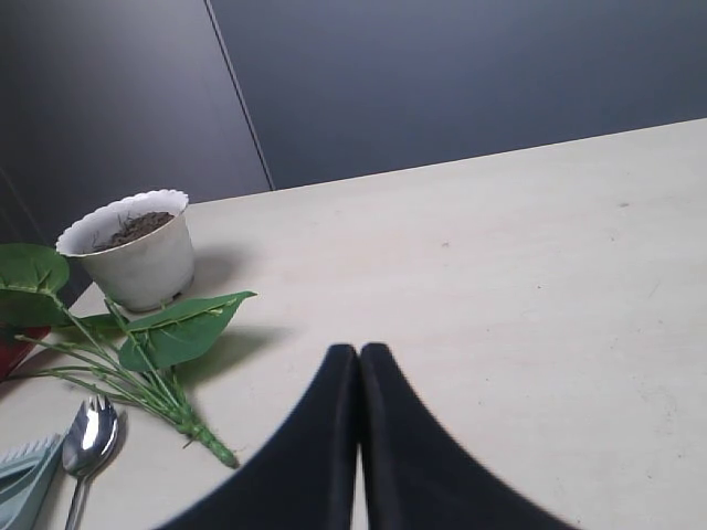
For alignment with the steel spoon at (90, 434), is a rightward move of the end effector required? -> No.
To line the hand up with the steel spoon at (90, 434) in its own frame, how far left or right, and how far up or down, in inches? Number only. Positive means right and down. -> (-7.6, 8.0)
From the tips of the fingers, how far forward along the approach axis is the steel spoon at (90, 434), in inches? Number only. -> 9.0
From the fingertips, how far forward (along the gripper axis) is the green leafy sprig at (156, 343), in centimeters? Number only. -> 29.0
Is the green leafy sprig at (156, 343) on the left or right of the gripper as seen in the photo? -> left
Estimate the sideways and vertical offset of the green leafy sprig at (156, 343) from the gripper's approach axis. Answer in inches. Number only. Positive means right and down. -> (-6.4, 6.5)
